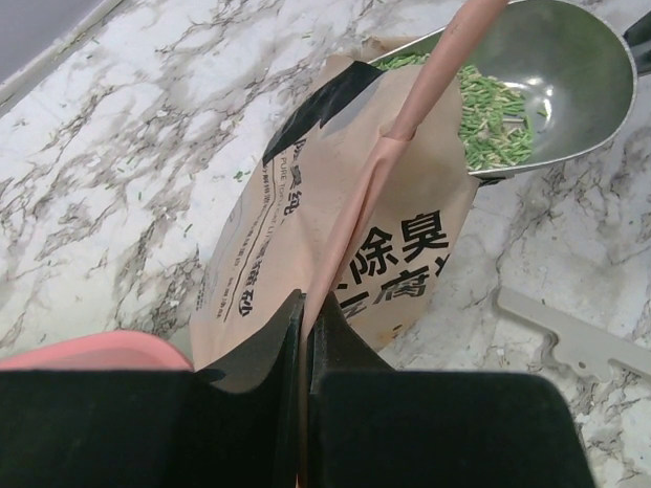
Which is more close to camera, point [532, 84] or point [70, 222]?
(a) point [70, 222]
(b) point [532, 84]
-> b
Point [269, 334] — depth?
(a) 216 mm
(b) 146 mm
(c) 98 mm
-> c
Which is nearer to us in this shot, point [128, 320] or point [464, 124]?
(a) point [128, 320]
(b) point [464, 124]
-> b
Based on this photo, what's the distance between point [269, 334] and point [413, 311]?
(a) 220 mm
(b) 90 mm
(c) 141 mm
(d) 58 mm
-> c
